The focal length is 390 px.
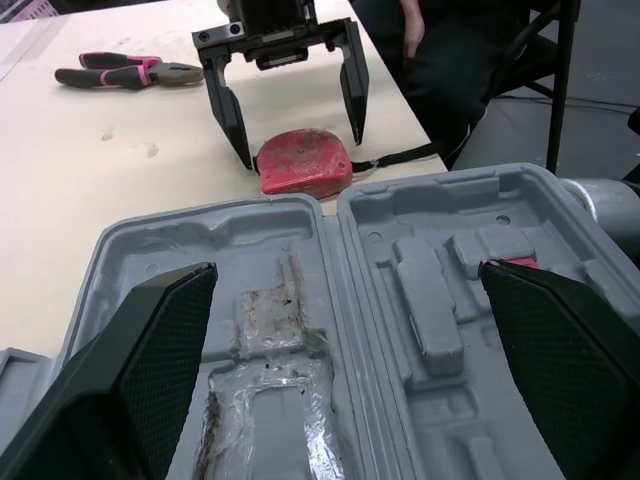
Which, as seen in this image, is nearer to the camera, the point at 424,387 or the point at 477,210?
the point at 424,387

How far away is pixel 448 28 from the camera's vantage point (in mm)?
842

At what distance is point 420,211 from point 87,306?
0.567ft

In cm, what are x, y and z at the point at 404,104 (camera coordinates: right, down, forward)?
(6.9, -10.9, 31.1)

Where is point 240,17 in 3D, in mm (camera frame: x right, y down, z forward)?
(-44, -128, 221)

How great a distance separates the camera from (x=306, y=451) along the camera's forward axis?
0.145 meters

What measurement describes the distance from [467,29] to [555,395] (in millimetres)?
943

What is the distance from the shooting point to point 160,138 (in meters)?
0.316

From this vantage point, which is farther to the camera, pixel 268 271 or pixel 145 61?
pixel 145 61

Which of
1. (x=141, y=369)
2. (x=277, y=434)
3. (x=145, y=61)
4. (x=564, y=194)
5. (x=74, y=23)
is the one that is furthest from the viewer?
(x=74, y=23)

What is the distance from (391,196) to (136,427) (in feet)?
0.560

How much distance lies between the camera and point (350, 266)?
177mm

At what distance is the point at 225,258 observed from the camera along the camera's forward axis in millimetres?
211

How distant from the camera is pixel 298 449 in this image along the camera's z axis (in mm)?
146

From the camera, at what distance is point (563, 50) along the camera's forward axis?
2.847 feet

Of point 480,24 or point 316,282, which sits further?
point 480,24

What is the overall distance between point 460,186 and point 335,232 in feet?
0.239

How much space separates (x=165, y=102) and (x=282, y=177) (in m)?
0.189

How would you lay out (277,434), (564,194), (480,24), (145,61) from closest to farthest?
(277,434)
(564,194)
(145,61)
(480,24)

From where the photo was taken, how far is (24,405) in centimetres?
14.5

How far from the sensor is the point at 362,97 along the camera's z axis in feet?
0.809

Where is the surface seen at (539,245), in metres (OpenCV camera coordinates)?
(0.115, 0.002, 0.202)

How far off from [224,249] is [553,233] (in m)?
0.176
